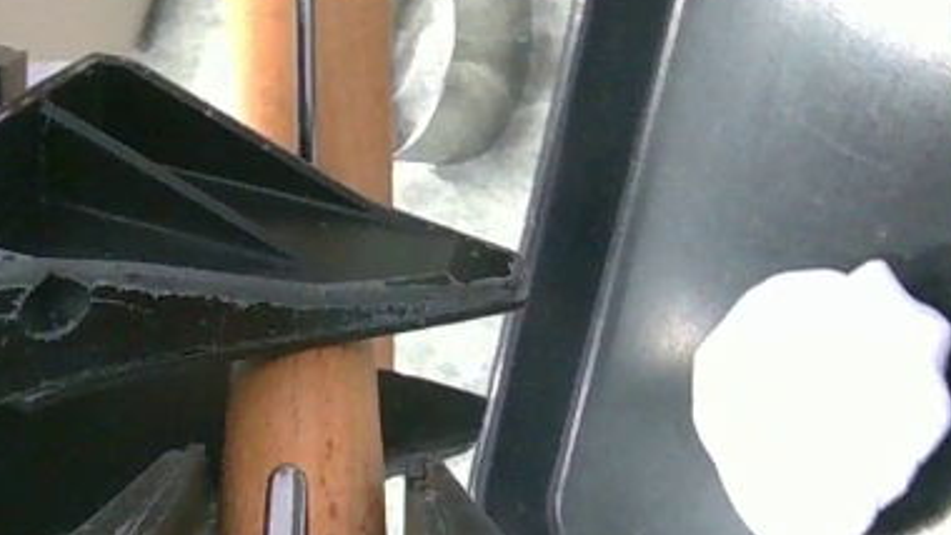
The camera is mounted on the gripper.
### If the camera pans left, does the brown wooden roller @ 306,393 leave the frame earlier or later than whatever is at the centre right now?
later

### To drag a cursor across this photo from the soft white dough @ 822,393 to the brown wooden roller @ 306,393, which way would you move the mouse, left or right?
left

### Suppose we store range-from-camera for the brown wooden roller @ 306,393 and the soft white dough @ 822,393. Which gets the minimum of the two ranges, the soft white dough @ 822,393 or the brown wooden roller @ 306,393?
the brown wooden roller

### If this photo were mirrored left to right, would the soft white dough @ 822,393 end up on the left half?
yes

